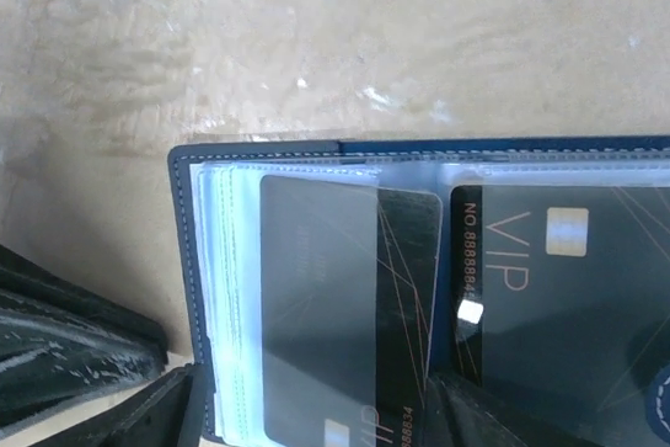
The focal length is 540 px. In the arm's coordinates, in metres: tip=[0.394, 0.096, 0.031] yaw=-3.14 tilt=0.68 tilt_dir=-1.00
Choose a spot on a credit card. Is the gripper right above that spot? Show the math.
Credit card: pixel (349, 237)
Going straight down, the gripper lands at: (320, 345)
Offset right in the image ≈ 0.008 m
Offset up in the image ≈ 0.032 m
Image right, in the arm's axes = (cos(yaw), sin(yaw)) = (cos(-3.14), sin(-3.14)) = (-1.000, -0.002)
Image up, in the arm's axes = (-sin(yaw), cos(yaw)) = (0.002, -1.000)
Move = offset right × image right + offset up × image up = 0.008 × (-1.000, -0.002) + 0.032 × (0.002, -1.000) = (-0.008, -0.032) m
New position = tip + move = (0.394, 0.096) + (-0.008, -0.032) = (0.386, 0.064) m
Length of the move = √((-0.008)² + (-0.032)²) = 0.033 m
Lined up (within 0.02 m)? 0.033 ≥ 0.02, so no
